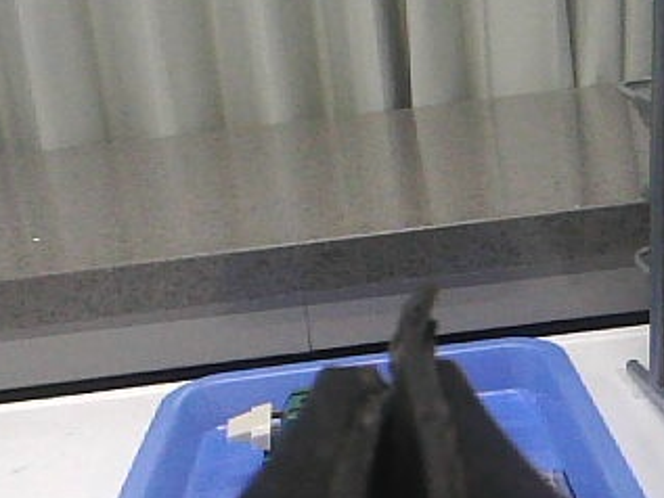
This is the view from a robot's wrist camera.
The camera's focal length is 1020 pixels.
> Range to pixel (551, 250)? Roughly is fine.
75 cm.
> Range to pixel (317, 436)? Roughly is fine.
10 cm.
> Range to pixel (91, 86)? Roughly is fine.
135 cm.
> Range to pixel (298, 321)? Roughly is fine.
77 cm.
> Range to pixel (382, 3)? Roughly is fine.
130 cm.
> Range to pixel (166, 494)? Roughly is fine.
58 cm.
